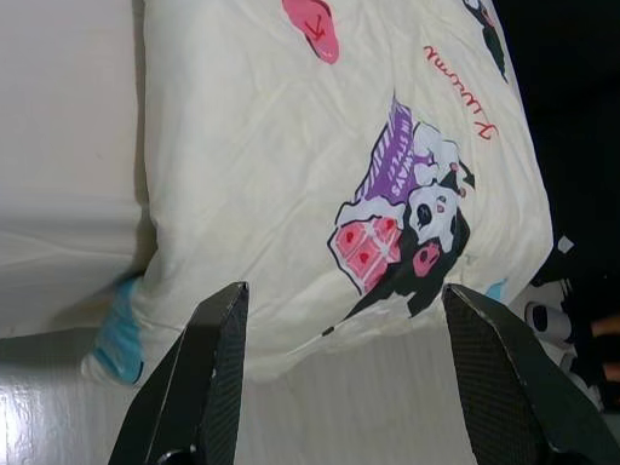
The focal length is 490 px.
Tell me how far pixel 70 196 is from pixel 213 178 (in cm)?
8.1

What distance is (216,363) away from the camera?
0.268 feet

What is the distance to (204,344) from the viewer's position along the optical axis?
0.278 feet

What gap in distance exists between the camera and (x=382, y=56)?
1.583ft

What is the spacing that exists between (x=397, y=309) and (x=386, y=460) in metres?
0.56

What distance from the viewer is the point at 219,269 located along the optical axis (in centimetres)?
31.1

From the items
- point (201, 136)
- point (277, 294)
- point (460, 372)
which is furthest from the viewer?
point (277, 294)

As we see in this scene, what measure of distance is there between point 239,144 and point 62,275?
0.449 ft

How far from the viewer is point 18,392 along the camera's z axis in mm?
592

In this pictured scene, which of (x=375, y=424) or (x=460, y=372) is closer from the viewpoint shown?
(x=460, y=372)

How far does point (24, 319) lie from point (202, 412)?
35.0 cm

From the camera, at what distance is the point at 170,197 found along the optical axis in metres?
0.29

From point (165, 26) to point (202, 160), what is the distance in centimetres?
8.7

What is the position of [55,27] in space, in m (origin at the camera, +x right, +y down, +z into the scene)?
(-0.141, -0.113, 0.274)

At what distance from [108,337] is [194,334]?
0.956ft

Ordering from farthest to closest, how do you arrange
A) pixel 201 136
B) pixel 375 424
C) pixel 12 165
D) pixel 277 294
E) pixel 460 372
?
pixel 375 424, pixel 277 294, pixel 201 136, pixel 12 165, pixel 460 372

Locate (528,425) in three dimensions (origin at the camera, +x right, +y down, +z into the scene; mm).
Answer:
(32, 29, 74)

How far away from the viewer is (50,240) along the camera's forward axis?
279mm

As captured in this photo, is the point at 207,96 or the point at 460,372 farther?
the point at 207,96

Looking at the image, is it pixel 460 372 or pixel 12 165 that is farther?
pixel 12 165

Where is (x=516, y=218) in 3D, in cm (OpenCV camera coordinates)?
(27.6, -1.8, 66.5)

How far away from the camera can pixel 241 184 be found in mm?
321

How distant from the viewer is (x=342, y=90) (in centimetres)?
41.4
